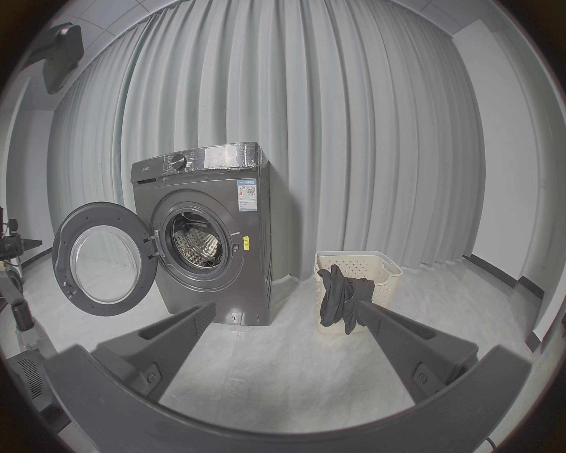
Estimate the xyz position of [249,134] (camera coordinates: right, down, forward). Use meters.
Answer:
(-0.216, -0.589, 0.878)

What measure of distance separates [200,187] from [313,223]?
28.56 inches

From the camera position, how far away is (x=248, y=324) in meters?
0.69

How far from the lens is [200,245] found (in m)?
0.89

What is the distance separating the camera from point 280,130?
33.11 inches

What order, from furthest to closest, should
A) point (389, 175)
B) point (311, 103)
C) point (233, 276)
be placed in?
point (389, 175) > point (311, 103) > point (233, 276)

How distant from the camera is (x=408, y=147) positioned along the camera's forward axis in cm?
83.4

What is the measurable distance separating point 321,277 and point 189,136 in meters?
1.18

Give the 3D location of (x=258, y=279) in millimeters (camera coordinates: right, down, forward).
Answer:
(-102, 221, 613)

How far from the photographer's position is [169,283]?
0.63 meters

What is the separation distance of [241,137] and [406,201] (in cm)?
123.7

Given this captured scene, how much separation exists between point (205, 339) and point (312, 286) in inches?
29.72

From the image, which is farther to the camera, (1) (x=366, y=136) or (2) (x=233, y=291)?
(1) (x=366, y=136)

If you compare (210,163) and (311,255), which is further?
(311,255)

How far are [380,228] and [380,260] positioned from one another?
1.202ft

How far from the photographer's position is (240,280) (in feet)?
2.02

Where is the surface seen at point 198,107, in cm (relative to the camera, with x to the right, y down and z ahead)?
(-61.4, -85.5, 83.6)

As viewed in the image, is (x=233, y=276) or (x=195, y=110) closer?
(x=233, y=276)

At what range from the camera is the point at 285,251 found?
1.07 metres

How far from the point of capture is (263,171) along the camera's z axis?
0.61 meters

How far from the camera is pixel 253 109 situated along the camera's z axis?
0.84 meters

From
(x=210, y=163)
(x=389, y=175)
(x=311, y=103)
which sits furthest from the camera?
(x=389, y=175)

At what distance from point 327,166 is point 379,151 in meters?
0.40
